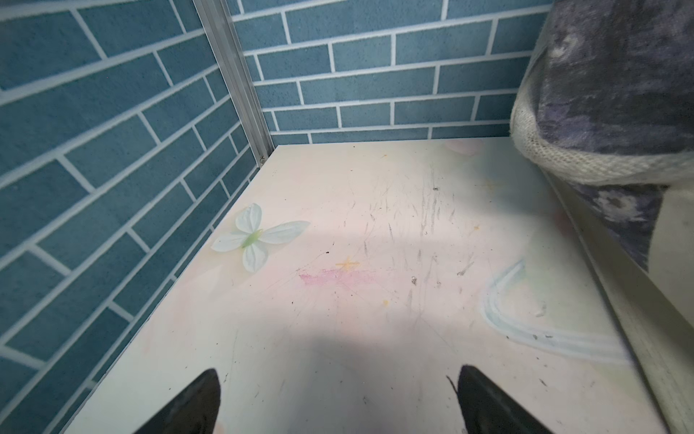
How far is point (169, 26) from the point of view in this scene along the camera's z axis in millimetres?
315

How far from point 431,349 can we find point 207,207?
1.176 feet

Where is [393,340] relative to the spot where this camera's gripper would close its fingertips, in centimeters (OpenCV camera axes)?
(4.2, 2.7, 9.2)

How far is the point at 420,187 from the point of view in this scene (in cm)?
30.3

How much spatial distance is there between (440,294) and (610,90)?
0.516 ft

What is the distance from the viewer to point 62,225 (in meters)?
0.227

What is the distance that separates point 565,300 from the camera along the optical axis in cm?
18.9

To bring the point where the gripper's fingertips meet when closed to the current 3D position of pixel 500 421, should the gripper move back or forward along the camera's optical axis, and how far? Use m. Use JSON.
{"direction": "back", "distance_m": 0.027}

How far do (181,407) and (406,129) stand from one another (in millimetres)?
426

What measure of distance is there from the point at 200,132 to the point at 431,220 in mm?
347

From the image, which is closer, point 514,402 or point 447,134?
point 514,402

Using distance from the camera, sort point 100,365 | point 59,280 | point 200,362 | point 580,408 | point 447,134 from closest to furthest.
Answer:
point 580,408, point 200,362, point 59,280, point 100,365, point 447,134

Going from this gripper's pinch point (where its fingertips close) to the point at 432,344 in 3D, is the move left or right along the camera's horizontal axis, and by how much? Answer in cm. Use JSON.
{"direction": "right", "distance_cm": 7.0}

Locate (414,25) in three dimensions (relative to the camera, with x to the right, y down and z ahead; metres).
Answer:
(0.096, -0.249, 0.315)

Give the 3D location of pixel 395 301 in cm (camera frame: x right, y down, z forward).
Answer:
(4.7, 5.6, 20.7)

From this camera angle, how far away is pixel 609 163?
5.33 inches

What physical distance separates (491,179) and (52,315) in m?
0.472

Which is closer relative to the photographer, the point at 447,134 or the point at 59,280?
the point at 59,280

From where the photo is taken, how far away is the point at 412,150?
360mm

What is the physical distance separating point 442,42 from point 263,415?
42.6 cm

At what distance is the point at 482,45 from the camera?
0.315 m

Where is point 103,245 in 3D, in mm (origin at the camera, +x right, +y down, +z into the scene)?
(-251, 12, 259)

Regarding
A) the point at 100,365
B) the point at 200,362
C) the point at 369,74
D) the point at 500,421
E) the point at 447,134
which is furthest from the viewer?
the point at 447,134

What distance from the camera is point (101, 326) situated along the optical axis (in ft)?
0.840

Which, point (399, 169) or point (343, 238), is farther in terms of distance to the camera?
point (399, 169)

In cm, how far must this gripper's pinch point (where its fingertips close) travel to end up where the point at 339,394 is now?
9.1

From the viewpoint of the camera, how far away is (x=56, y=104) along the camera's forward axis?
219 mm
